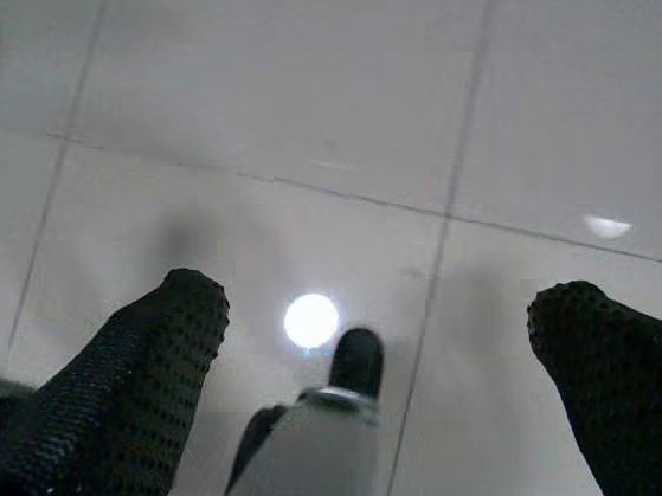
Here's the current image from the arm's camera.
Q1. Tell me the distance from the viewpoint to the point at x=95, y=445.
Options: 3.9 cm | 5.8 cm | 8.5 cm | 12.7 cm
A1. 5.8 cm

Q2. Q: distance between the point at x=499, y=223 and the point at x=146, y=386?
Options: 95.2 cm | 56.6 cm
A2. 56.6 cm

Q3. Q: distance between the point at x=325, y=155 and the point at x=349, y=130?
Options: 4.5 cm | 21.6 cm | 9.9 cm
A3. 4.5 cm

